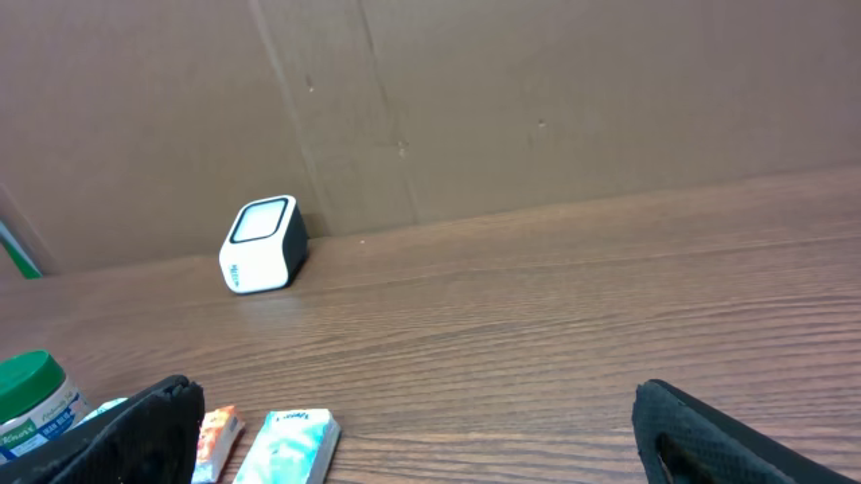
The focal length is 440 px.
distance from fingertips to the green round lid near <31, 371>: 35.7 centimeters.
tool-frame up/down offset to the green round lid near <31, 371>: 14.2 centimeters down.
